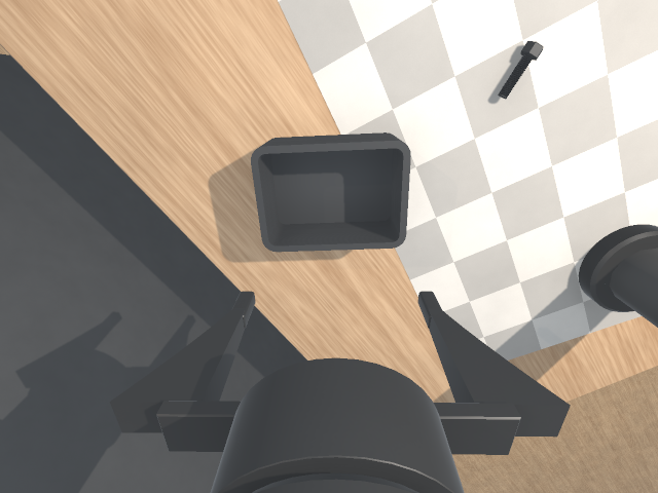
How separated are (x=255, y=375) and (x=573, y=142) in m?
0.564

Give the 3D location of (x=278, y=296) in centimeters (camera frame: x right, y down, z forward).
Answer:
(-5.5, 5.4, 35.6)

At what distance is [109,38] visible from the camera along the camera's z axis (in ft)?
0.846

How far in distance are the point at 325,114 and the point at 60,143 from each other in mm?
474

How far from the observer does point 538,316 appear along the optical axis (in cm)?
36.0

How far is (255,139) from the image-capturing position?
28.7cm

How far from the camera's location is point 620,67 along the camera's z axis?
25.8cm

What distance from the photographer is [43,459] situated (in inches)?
11.58

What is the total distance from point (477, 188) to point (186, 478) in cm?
46.0

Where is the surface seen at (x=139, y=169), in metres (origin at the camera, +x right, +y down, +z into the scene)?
(-0.175, -0.071, 0.301)

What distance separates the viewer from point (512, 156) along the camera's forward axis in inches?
11.36

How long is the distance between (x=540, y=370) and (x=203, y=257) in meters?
0.581

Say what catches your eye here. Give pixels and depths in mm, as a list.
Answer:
- bolt (526, 57): 248 mm
- bin (332, 192): 303 mm

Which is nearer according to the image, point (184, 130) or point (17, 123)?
point (184, 130)

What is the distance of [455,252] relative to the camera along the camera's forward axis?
0.329m

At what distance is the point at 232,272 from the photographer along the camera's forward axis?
345 mm

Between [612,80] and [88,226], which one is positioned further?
[88,226]

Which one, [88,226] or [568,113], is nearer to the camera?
[568,113]
